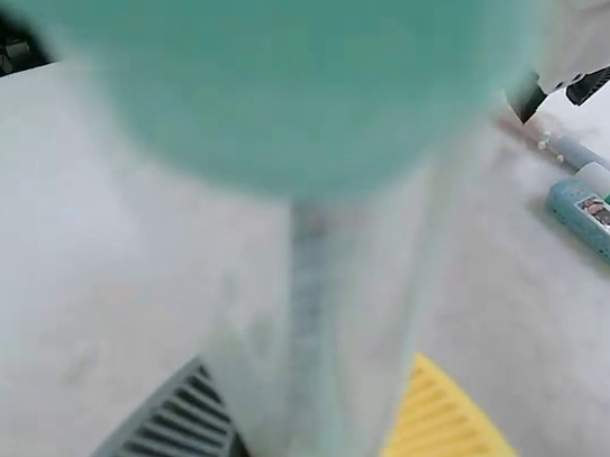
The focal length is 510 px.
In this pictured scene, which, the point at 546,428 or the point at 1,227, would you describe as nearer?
the point at 546,428

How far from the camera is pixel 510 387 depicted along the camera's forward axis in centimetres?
20.4

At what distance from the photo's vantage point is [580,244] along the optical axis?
0.796 ft

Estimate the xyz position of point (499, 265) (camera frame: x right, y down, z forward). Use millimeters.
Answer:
(94, 18, 241)

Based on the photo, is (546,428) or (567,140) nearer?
(546,428)

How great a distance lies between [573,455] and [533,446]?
0.57 inches

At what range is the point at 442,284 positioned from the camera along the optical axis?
0.781ft

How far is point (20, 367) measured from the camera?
24.0cm

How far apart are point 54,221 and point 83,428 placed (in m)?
0.127

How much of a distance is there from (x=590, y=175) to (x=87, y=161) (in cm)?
28.9

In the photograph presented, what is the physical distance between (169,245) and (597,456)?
0.212m

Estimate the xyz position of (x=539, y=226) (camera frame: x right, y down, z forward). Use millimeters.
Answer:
(119, -1, 253)

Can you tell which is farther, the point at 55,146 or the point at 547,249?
the point at 55,146

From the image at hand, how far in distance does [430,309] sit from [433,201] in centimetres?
6.6

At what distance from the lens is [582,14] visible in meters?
0.199

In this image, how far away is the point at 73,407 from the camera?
22.4 centimetres

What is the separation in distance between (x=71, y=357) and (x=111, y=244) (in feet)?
0.210

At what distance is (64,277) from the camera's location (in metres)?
0.269

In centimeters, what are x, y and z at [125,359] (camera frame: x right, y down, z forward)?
(-8.1, 5.9, 23.3)

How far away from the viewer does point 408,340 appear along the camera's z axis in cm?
22.1

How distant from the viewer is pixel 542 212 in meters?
0.258
